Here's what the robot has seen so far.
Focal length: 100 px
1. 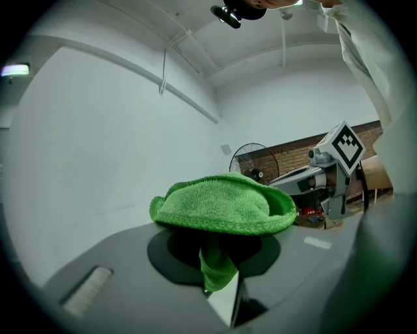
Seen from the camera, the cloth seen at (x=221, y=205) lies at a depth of 5.8 cm.
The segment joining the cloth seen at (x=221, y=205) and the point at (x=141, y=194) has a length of 65.1 cm.
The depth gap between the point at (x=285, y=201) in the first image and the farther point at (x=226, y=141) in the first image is 185.1 cm.
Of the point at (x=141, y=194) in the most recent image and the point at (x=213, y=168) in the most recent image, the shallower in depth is the point at (x=141, y=194) in the most recent image.
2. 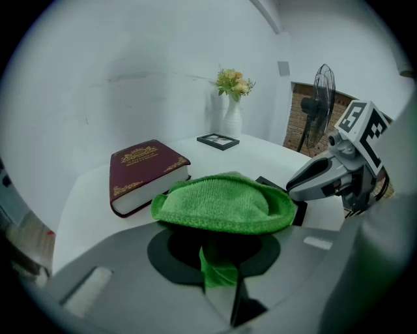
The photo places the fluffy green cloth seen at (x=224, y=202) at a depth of 6.0 cm.
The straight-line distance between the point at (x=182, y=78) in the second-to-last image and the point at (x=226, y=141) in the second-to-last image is 131.9 cm.
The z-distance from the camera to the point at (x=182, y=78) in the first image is 105.9 cm.
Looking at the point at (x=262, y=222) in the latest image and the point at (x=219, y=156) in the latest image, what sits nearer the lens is the point at (x=262, y=222) in the latest image.
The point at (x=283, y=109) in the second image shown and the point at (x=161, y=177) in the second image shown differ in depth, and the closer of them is the point at (x=161, y=177) in the second image shown.
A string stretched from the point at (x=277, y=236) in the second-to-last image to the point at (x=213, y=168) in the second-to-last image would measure 136.8 cm.
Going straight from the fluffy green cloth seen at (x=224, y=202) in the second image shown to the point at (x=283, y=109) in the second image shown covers 184.8 cm.
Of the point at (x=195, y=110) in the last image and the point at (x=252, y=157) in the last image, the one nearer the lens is the point at (x=252, y=157) in the last image.
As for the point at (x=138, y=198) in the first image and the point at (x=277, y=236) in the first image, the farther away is the point at (x=138, y=198) in the first image.
